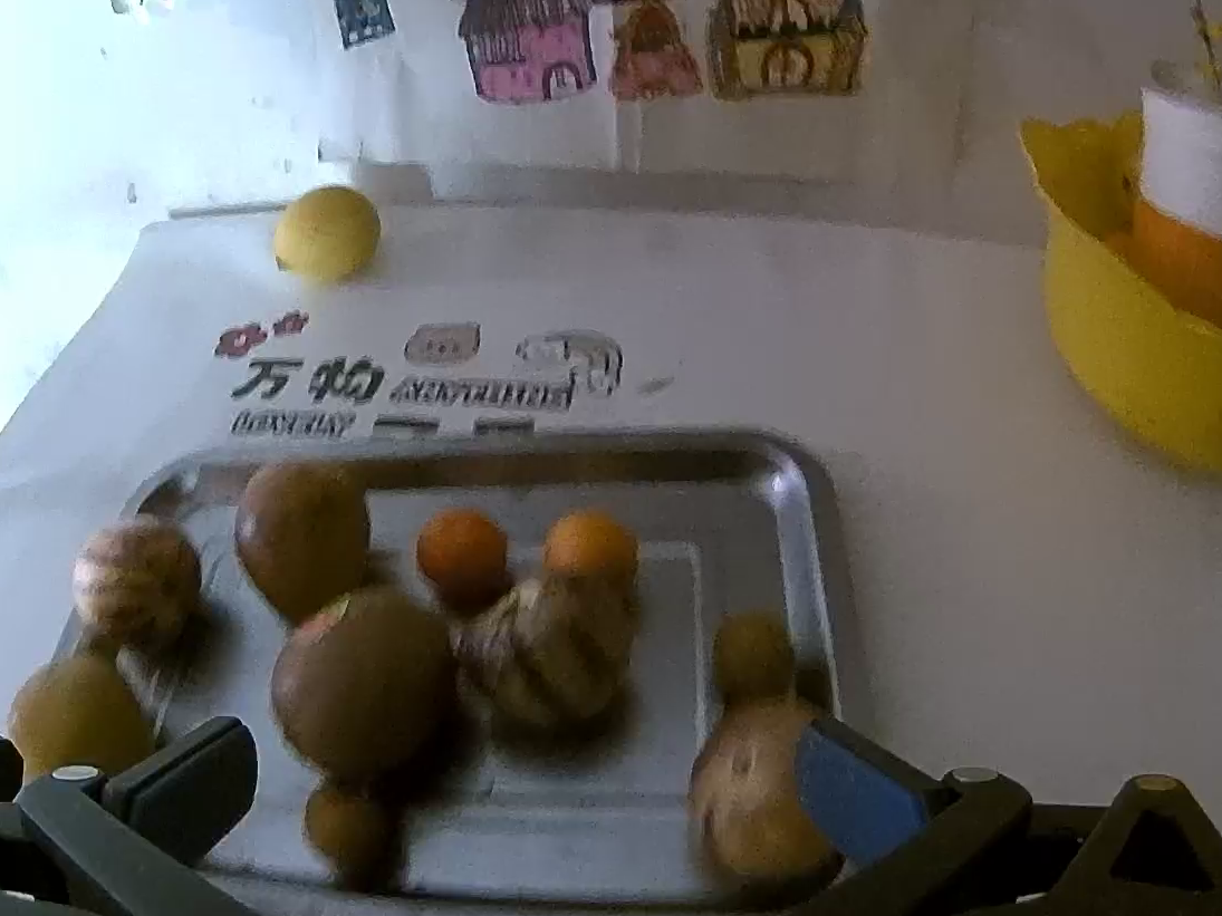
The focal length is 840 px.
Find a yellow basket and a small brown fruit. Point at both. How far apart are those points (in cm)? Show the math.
Yellow basket: pixel (1219, 404), depth ≈ 23.7 cm
Small brown fruit: pixel (301, 514), depth ≈ 29.1 cm
Difference in the image plane ≈ 34.9 cm
Depth difference = 29.1 − 23.7 = 5.4 cm
Distance = √(difference in the image plane² + depth difference²) = √(34.9² + 5.4²) = 35.3 cm
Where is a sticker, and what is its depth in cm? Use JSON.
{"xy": [785, 26], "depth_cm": 35.7}
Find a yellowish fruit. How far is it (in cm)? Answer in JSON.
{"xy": [326, 232], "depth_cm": 44.0}
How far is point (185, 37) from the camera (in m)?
0.447
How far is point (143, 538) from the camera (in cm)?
29.4
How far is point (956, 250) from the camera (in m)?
0.415
